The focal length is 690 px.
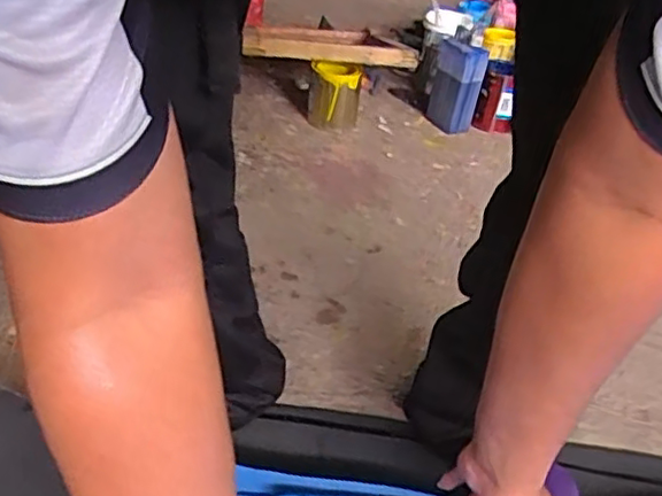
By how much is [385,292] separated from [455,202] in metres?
0.324

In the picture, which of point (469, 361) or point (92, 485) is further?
point (469, 361)

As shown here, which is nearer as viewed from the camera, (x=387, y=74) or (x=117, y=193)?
(x=117, y=193)

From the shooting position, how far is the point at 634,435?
0.911 meters

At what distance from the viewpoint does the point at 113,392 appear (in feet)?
1.064

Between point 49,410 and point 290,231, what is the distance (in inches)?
32.76

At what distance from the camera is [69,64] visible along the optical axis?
0.253m

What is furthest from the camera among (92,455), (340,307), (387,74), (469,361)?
(387,74)

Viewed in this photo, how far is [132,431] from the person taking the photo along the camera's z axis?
329 millimetres

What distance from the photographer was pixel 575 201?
397mm

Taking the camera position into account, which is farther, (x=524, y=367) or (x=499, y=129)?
(x=499, y=129)

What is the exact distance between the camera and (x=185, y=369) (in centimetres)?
35.2

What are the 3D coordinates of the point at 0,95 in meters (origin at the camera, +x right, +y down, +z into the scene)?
(-0.123, -0.057, 0.256)

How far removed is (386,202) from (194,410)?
36.54 inches

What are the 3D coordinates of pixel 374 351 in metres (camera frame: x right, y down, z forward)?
(0.061, 0.147, 0.975)

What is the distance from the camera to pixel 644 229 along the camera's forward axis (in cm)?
37.8

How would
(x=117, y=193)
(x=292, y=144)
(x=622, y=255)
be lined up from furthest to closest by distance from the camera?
(x=292, y=144)
(x=622, y=255)
(x=117, y=193)

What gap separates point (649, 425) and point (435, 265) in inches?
15.31

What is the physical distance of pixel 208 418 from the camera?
0.370m

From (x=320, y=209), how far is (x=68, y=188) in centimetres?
94.3

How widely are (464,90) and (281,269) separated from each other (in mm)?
621

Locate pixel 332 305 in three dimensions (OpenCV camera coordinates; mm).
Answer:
(3, 87, 1032)

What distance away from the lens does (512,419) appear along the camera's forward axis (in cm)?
50.0
